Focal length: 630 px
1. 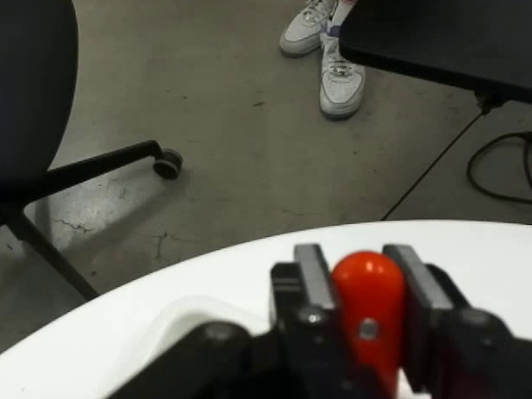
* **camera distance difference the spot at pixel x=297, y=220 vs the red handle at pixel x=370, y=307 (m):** 1.23
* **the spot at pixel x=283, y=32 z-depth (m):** 1.76
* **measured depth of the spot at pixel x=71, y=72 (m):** 1.06
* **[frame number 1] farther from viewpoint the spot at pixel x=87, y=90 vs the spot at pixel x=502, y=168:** spot at pixel x=87, y=90
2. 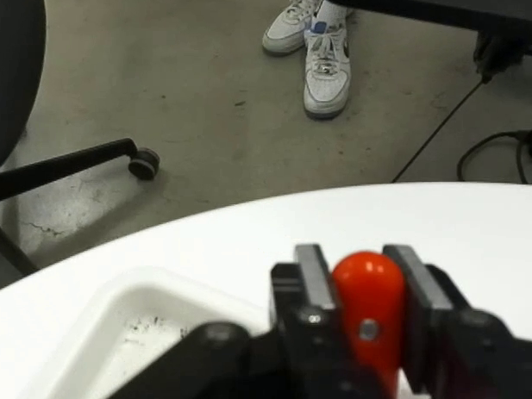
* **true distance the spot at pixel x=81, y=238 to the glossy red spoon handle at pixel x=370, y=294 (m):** 1.28
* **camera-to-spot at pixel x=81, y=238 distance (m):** 1.35
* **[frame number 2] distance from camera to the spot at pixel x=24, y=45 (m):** 0.97
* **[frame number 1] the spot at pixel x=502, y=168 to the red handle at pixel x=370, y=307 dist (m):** 1.33
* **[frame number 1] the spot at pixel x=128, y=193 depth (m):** 1.50
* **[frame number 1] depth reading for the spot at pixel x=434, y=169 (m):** 1.41
